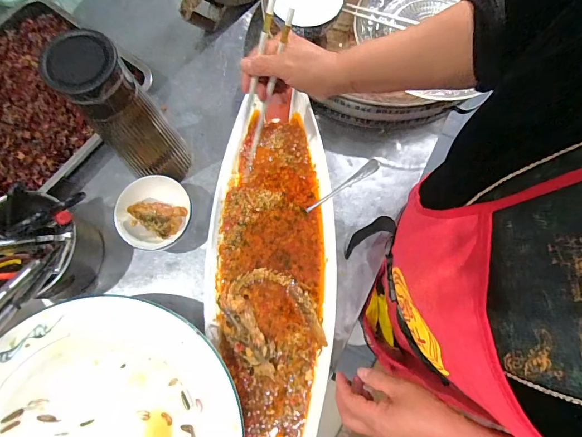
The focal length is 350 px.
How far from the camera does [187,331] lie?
0.476 m

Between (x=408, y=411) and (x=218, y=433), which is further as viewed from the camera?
(x=218, y=433)

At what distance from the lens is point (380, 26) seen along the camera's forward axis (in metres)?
0.604

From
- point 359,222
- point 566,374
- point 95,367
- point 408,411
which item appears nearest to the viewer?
point 566,374

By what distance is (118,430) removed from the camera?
50.9 centimetres

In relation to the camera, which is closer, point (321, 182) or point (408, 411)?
point (408, 411)

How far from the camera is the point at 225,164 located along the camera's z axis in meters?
0.598

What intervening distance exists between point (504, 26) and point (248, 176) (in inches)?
15.93

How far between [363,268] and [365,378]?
20.3 cm

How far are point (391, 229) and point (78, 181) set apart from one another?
1.783ft

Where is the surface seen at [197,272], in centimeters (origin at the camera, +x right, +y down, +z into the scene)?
(-15.9, 9.3, 59.0)

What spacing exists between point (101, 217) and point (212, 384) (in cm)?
35.3

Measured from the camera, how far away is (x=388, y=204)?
626mm

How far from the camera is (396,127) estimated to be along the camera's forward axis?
2.143ft

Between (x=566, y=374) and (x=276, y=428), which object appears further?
(x=276, y=428)

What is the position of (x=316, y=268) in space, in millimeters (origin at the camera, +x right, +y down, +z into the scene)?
(42, 82, 568)

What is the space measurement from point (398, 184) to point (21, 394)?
2.167ft

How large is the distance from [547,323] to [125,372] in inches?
21.18

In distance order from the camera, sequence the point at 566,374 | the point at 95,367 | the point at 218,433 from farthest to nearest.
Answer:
the point at 95,367 → the point at 218,433 → the point at 566,374

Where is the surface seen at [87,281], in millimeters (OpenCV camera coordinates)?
(-334, 103, 568)

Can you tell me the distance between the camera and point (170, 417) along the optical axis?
508 millimetres

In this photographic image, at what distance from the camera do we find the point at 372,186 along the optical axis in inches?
24.78

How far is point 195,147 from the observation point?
651mm
